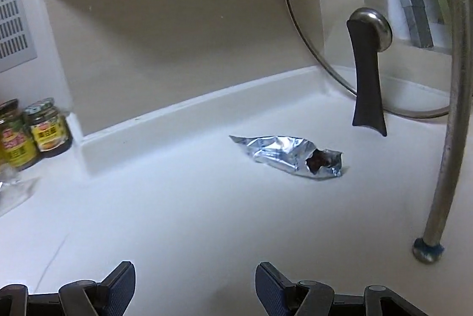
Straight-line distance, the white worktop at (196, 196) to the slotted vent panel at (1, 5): 52.5 centimeters.
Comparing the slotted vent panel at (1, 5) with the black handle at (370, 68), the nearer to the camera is the black handle.
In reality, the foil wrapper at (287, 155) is 4.1 centimeters wide.
